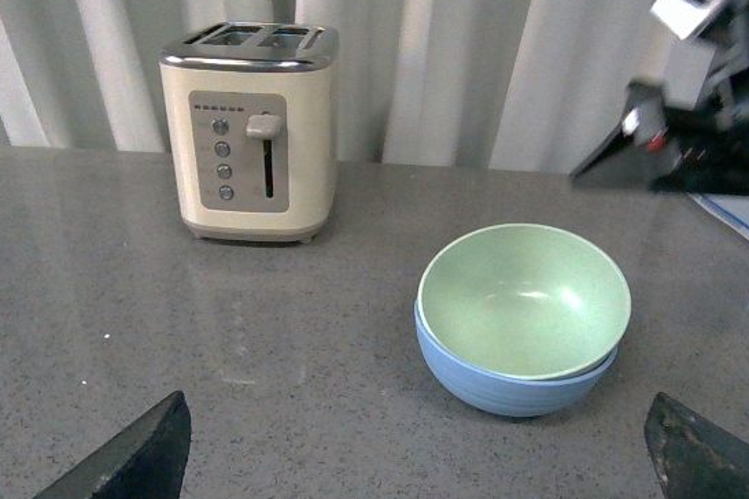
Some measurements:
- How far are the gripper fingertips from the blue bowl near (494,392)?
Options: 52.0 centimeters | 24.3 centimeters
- 24.3 centimeters
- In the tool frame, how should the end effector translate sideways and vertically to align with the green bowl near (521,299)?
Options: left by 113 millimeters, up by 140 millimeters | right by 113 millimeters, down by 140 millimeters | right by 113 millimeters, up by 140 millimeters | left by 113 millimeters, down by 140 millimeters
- right by 113 millimeters, down by 140 millimeters
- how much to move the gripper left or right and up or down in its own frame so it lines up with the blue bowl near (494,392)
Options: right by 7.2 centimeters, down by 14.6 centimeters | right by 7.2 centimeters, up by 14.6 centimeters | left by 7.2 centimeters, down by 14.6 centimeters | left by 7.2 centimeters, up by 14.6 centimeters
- right by 7.2 centimeters, down by 14.6 centimeters
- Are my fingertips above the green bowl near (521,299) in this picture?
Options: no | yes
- no
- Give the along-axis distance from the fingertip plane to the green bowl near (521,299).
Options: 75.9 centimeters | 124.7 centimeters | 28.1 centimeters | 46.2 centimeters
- 28.1 centimeters
